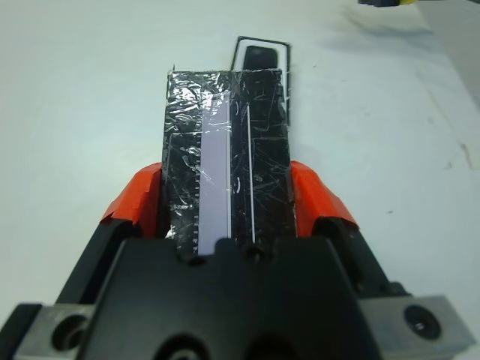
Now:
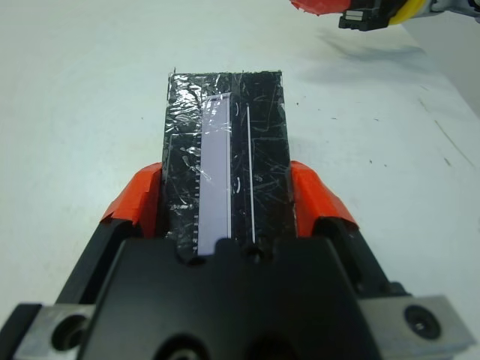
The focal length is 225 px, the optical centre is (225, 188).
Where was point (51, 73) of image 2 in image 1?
[114, 27]
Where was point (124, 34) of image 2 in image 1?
out of view
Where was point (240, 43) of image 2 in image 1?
[271, 13]
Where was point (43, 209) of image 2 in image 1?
[123, 121]
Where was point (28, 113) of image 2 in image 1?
[101, 56]
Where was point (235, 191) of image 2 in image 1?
moved
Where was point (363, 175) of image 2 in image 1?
[357, 120]
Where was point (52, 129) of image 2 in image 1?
[122, 69]
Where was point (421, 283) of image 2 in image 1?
[385, 190]
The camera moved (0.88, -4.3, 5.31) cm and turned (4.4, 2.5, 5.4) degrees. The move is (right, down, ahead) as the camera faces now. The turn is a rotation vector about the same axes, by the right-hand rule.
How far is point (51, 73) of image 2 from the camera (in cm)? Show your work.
Match in image 1: (114, 27)
Lens distortion: small
Corrected for the turn = (114, 27) rotated by (-4.4, -2.5, -5.4) degrees = (94, 59)
Disparity in x = 94 - 51 = 43 px
Pixels from centre = 94 - 225 = -131 px
Depth = (focal length · move right - pixels from centre · move ahead) / disparity = (225 · 0.88 - (-131) · 5.31) / 43 = (198 - (-695.61)) / 43 = 893.61 / 43 = 20.8 cm
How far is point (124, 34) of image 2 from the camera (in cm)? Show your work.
Match in image 1: out of view, so can't triangulate
Estimated depth ≈ 24.9 cm
